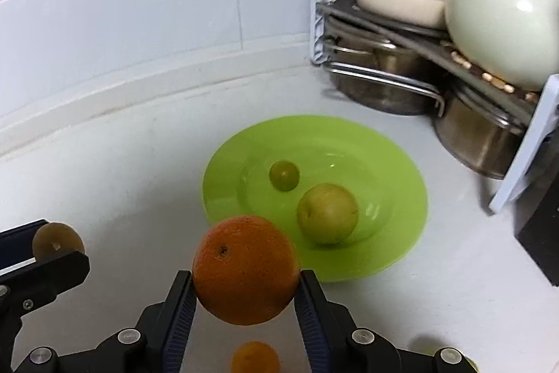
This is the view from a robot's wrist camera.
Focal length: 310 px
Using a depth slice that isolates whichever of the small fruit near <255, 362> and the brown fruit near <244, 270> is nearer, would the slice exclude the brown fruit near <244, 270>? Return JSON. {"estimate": "no"}
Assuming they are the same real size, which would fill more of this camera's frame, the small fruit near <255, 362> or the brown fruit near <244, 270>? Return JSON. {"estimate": "the brown fruit"}
